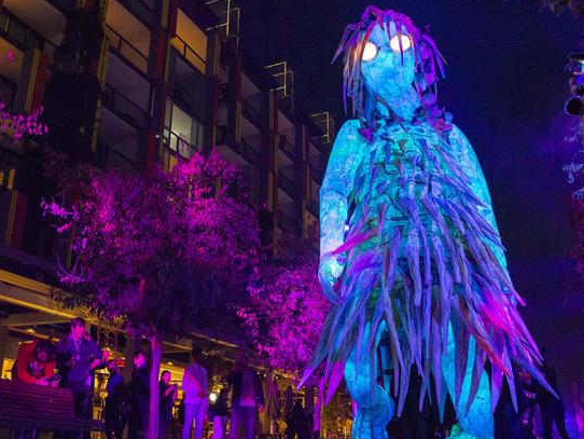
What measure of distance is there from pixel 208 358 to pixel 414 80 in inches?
653

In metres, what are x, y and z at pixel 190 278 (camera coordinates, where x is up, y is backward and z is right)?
(-0.97, -10.77, -1.67)

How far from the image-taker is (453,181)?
560cm

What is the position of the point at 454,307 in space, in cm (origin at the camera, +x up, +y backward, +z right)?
(-71, -523, 130)

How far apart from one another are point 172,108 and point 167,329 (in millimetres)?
16176

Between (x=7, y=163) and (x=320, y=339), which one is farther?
(x=7, y=163)

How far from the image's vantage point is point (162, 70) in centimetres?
2374

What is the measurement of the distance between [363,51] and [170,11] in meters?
20.5

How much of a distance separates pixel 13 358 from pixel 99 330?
5633 millimetres

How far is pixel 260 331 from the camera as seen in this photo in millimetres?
20203

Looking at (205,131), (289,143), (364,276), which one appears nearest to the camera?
(364,276)

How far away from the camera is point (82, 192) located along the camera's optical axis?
14.7 meters

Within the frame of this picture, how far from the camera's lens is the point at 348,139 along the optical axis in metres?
6.20

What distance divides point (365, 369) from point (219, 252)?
7.89 metres

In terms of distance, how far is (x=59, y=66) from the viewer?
19.8 metres

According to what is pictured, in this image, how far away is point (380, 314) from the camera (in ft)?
17.1

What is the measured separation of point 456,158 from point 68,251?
14.3 metres

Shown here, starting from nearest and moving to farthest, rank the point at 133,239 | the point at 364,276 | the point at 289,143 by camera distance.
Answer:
1. the point at 364,276
2. the point at 133,239
3. the point at 289,143

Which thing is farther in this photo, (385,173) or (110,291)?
(110,291)

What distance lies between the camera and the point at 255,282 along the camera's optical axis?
695 inches

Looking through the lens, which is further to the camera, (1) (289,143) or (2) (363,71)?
(1) (289,143)

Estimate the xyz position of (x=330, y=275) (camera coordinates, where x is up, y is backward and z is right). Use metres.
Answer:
(-0.48, -5.63, 0.33)

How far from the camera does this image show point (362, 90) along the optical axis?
20.2ft
